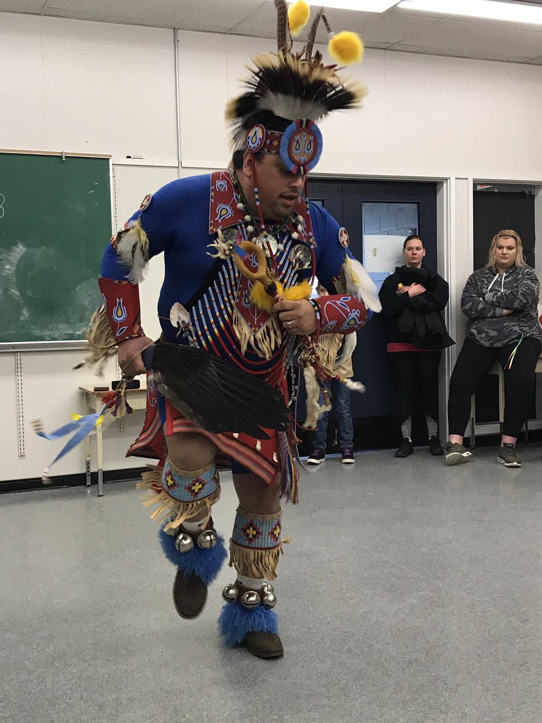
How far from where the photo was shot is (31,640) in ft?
7.94

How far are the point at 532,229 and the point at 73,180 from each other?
150 inches

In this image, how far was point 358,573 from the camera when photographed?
2985 mm

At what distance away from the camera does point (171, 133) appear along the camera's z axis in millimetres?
4994

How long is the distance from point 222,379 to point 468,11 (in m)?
3.84

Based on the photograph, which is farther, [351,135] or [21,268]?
[351,135]

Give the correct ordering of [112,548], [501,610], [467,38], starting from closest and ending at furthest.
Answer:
[501,610] < [112,548] < [467,38]

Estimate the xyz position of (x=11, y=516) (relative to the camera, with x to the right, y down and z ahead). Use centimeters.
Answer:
(-143, 85, 411)

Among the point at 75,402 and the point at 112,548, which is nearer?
the point at 112,548

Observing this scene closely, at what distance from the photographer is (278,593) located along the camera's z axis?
2780 millimetres

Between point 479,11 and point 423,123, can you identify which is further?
point 423,123

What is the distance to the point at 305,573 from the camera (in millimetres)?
3000

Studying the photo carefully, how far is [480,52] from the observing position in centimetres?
576

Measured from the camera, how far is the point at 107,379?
4.96 meters

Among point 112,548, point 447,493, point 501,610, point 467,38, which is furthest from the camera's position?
point 467,38

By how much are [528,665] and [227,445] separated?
1074 millimetres

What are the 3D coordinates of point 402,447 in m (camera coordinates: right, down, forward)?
(0.99, 0.64, 5.60)

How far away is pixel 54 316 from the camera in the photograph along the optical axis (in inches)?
186

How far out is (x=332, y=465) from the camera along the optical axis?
17.4ft

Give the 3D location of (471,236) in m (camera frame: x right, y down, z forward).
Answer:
(1.60, -1.00, 5.95)

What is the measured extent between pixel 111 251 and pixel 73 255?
113 inches

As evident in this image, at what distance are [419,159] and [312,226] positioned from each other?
3.83m

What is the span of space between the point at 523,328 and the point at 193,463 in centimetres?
405
